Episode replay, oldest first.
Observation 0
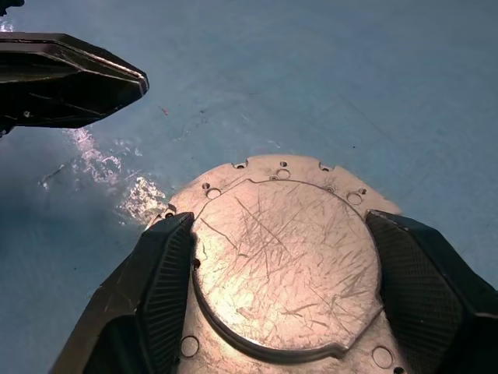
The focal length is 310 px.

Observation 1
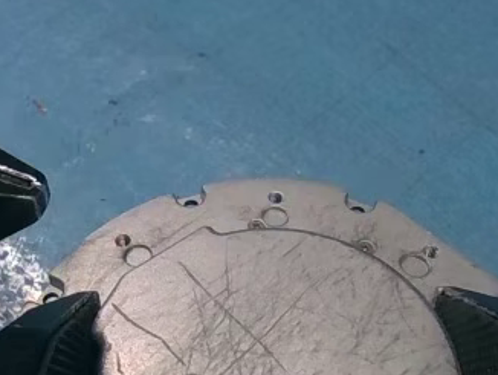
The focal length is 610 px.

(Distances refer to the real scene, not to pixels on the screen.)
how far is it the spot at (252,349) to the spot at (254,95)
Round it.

The spot at (252,349) and the spot at (254,95) sit about 13 centimeters from each other.

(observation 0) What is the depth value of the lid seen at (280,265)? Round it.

The camera sees the lid seen at (280,265) at a depth of 9 centimeters.

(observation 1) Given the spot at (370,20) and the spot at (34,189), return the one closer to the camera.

Weighing the spot at (370,20) against the spot at (34,189) for camera distance, the nearer is the spot at (34,189).

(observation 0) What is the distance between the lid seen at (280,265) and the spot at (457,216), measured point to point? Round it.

Straight-line distance, the lid seen at (280,265) to the spot at (457,216): 12 centimeters.

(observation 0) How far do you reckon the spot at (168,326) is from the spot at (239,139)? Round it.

The distance of the spot at (168,326) from the spot at (239,139) is about 13 centimeters.

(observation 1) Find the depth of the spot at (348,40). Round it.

From the lens, the spot at (348,40) is about 22 centimeters away.

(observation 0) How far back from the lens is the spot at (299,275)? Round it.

The spot at (299,275) is at a depth of 9 centimeters.

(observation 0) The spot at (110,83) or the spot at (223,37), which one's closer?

Looking at the spot at (223,37) and the spot at (110,83), the camera sits closer to the spot at (110,83).

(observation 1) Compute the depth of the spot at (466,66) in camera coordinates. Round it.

As far as I can tell, the spot at (466,66) is 21 centimeters from the camera.

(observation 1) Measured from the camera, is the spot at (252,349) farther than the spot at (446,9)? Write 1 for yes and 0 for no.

0

